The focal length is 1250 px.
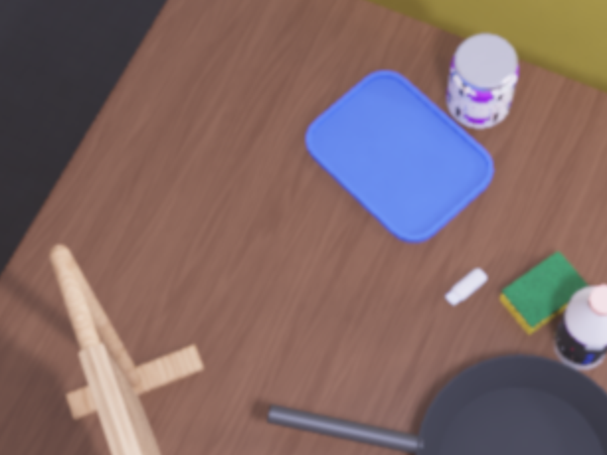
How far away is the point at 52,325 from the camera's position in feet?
4.92

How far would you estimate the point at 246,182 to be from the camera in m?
1.56

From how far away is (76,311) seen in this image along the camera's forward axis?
1.05 meters

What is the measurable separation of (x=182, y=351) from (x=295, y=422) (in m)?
0.18

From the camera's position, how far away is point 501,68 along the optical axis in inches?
58.72

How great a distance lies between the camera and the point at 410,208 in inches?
60.58

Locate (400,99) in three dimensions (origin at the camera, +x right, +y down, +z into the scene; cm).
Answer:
(12.3, -16.2, 159.6)

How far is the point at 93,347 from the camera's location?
103.7 centimetres

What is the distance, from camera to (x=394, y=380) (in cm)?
146.1

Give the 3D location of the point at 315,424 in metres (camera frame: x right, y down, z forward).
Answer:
(0.013, 0.216, 1.378)

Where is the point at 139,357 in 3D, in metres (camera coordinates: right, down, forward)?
(-0.195, 0.153, 1.482)

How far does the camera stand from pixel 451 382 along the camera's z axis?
1411 millimetres

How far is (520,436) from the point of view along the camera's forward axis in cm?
142.7
